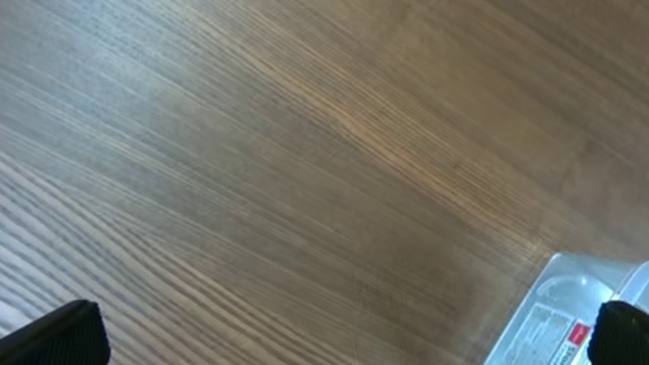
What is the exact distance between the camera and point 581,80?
0.36 meters

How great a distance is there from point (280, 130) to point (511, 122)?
162mm

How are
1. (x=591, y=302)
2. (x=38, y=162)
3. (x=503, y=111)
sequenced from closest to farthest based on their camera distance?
(x=591, y=302) → (x=38, y=162) → (x=503, y=111)

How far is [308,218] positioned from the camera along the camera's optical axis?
33.6 cm

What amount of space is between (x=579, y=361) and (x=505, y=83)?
0.19 m

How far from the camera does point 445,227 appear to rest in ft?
1.15

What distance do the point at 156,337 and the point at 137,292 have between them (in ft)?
0.10

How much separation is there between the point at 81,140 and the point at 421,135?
0.21 meters

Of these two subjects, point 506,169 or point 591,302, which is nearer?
point 591,302

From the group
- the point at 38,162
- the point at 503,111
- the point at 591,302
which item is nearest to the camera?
the point at 591,302

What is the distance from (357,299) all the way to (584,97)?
21.7 centimetres

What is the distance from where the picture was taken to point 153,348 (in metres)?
0.33

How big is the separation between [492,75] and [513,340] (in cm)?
17.6

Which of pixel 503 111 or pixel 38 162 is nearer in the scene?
pixel 38 162

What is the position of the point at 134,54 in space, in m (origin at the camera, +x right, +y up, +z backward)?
(-0.117, 0.079, -0.318)

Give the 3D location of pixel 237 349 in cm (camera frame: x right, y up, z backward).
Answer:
(-5.4, -10.4, -33.3)

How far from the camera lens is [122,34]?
0.32m

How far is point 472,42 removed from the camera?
348mm

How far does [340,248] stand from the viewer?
0.34 m

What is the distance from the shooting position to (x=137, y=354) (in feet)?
1.07

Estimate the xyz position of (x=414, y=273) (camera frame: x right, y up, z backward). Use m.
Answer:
(0.061, -0.061, -0.347)

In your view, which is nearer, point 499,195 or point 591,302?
point 591,302

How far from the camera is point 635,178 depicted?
36.9 cm
